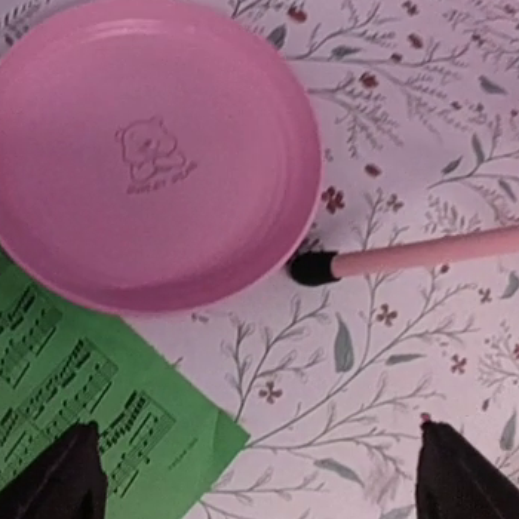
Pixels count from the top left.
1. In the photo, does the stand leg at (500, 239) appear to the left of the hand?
no
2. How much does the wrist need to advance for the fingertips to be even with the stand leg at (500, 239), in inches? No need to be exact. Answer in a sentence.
The gripper's remaining advance to be level with the stand leg at (500, 239) is 5 in.
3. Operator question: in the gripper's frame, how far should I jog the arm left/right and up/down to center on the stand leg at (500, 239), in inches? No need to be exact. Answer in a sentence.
Aligning the claw with the stand leg at (500, 239) in the gripper's own frame takes 4 in to the right and 1 in down.
